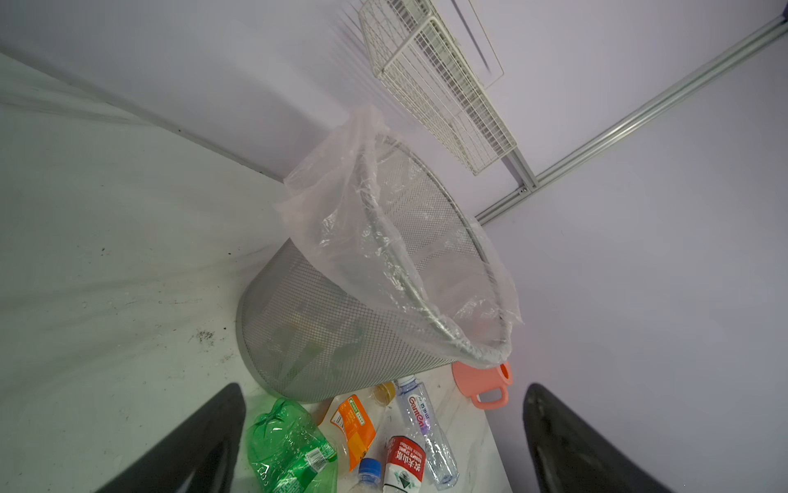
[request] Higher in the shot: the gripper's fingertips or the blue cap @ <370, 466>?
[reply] the gripper's fingertips
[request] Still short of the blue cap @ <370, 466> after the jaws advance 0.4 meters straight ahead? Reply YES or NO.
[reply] NO
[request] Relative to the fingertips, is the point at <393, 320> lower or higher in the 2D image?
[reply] higher
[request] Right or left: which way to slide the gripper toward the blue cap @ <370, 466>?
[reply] left
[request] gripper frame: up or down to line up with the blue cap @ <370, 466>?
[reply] down
